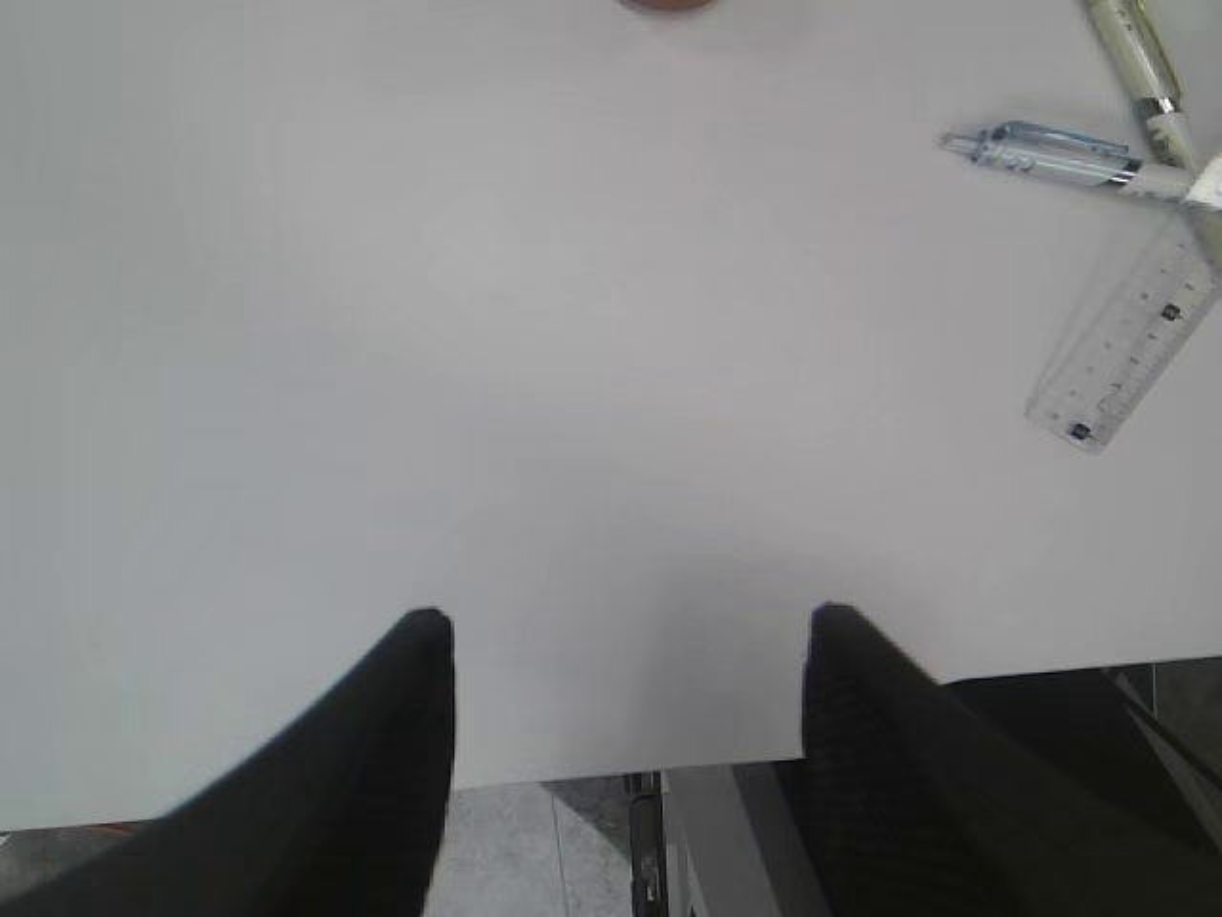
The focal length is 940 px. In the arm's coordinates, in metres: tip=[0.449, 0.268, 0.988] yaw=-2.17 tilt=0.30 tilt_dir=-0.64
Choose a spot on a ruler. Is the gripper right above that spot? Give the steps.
Ruler: at (1096, 386)
Going straight down, the gripper lands at: (614, 473)
Offset right in the image ~ 0.174 m
Offset up in the image ~ 0.033 m
Image right, in the arm's axes = (cos(yaw), sin(yaw)) = (cos(-2.17), sin(-2.17)) = (-0.564, -0.826)
Image up, in the arm's axes = (-sin(yaw), cos(yaw)) = (0.826, -0.564)
Move = offset right * image right + offset up * image up = 0.174 * (-0.564, -0.826) + 0.033 * (0.826, -0.564) = (-0.071, -0.162) m
Target = tip + move = (0.449, 0.268) + (-0.071, -0.162) = (0.378, 0.106) m
Distance to move = sqrt((-0.071)**2 + (-0.162)**2) = 0.177 m
Lined up (within 0.02 m)? 0.177 >= 0.02, so no
